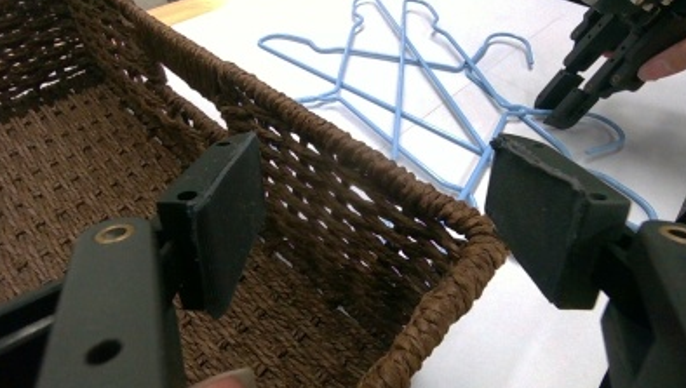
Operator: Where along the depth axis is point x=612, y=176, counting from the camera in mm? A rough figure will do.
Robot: 299
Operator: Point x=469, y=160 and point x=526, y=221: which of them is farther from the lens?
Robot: point x=469, y=160
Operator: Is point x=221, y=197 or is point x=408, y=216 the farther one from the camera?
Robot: point x=408, y=216
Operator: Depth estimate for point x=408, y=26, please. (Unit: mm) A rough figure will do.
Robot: 449
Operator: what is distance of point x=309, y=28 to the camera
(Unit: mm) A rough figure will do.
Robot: 435
